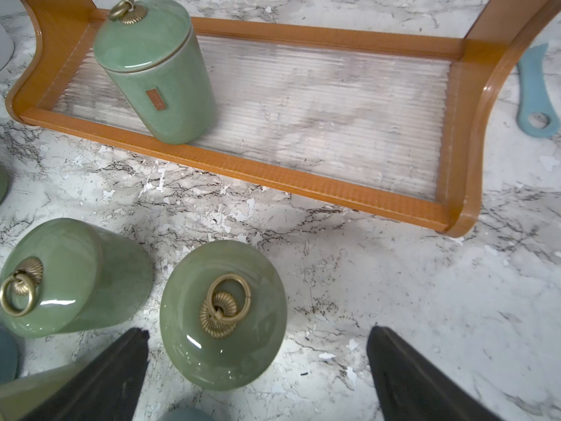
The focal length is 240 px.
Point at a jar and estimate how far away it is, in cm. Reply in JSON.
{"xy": [223, 331], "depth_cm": 11.7}
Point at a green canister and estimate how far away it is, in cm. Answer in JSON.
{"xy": [146, 44], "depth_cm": 17.0}
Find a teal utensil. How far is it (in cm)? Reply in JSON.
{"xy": [529, 97], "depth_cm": 22.6}
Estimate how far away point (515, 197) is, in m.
0.202
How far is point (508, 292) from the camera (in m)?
0.181
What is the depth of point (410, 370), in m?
0.069
